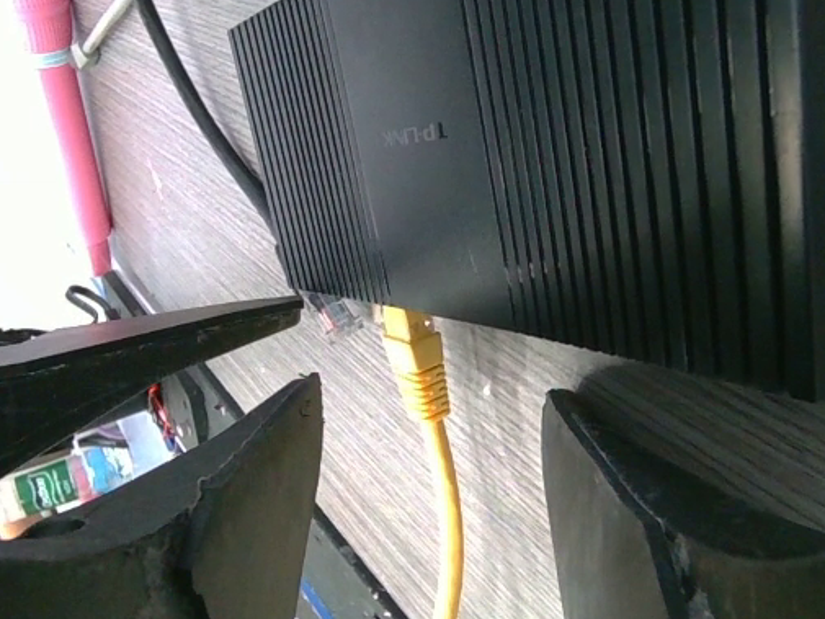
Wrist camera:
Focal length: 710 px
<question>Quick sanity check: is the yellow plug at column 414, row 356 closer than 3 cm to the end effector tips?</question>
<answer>Yes</answer>
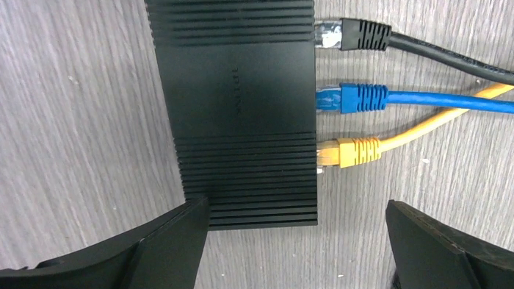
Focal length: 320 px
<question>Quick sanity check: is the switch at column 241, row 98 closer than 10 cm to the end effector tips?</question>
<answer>Yes</answer>
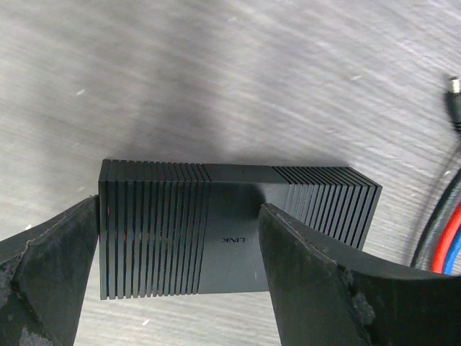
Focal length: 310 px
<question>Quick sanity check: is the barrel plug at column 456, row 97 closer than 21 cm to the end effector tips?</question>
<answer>Yes</answer>
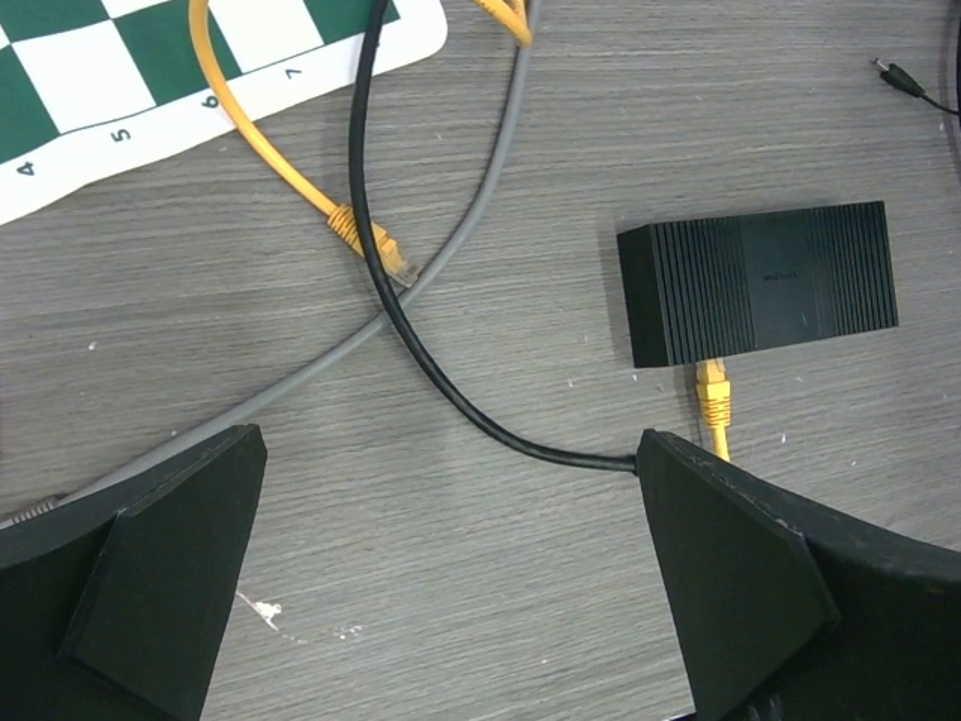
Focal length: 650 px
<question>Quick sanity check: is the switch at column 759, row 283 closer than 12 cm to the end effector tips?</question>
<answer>No</answer>
